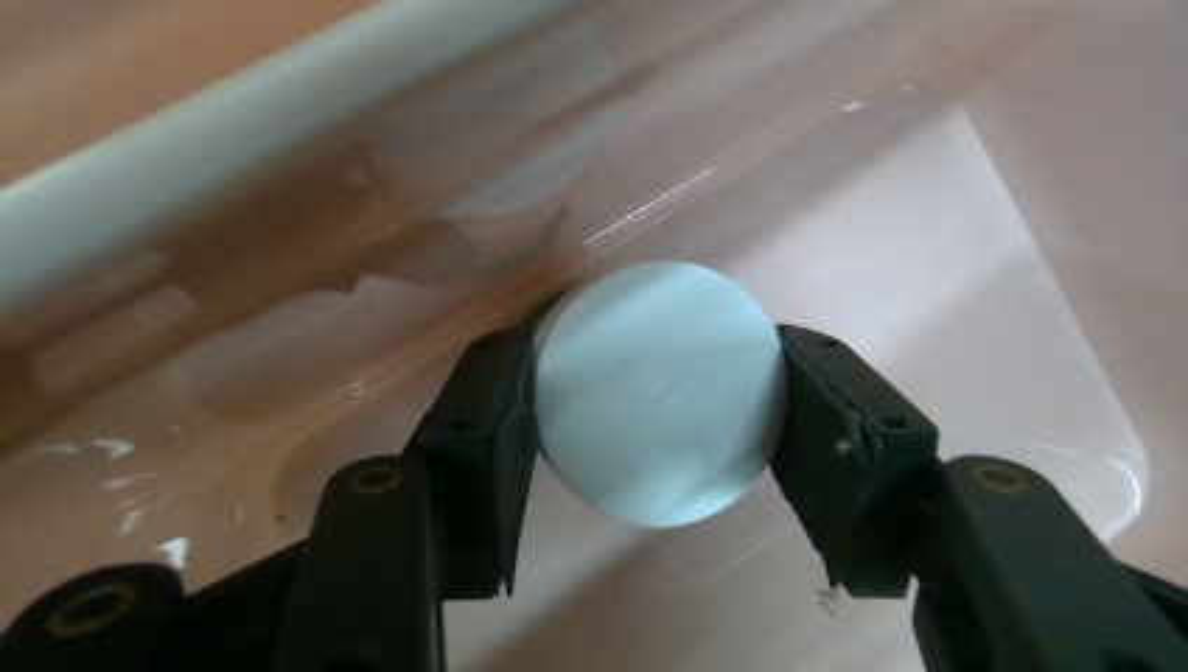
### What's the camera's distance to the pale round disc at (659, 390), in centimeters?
About 9.1 centimeters.

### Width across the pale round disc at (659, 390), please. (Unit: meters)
0.038 meters, roughly.

